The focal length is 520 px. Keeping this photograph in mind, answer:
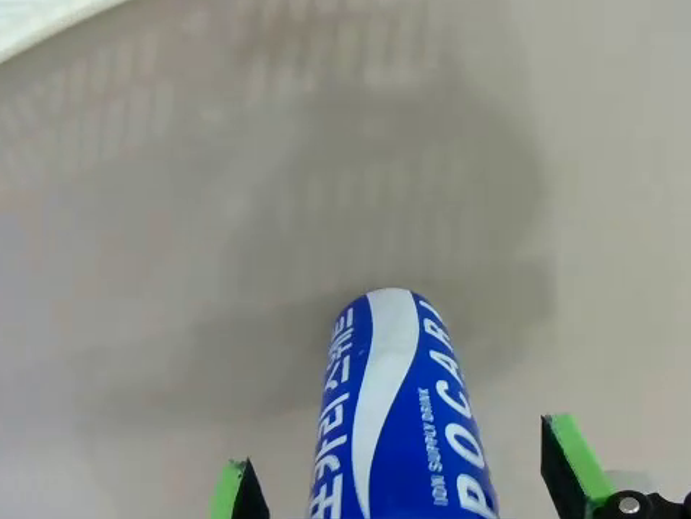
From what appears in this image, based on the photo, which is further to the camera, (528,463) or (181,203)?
(528,463)

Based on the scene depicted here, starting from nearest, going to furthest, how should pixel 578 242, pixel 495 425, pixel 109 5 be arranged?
pixel 109 5, pixel 578 242, pixel 495 425

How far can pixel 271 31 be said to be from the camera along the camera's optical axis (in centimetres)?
18.4

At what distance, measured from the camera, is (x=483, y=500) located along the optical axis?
0.108 m

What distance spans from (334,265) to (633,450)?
19.7 cm

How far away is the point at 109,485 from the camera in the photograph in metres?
0.256

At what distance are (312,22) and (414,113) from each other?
0.171ft

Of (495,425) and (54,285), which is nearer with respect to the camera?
(54,285)

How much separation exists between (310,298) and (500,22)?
5.35 inches

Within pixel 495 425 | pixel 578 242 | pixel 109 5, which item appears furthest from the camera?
pixel 495 425

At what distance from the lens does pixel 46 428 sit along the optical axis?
0.244 metres

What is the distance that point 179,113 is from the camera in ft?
0.636

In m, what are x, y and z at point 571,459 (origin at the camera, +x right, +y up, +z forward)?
(0.052, -0.046, 0.108)

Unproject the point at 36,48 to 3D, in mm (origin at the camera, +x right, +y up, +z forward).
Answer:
(-131, 90, 183)

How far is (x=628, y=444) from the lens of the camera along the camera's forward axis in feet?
0.805

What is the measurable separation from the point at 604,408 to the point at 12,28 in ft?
1.080

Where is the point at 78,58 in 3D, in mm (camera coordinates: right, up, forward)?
(-110, 83, 185)

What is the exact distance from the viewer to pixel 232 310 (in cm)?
22.0

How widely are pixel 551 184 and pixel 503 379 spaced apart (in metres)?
0.092

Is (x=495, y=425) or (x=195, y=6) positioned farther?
(x=495, y=425)

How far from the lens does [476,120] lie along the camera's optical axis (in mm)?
194

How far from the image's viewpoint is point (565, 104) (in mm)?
191

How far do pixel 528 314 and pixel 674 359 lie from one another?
0.092 meters
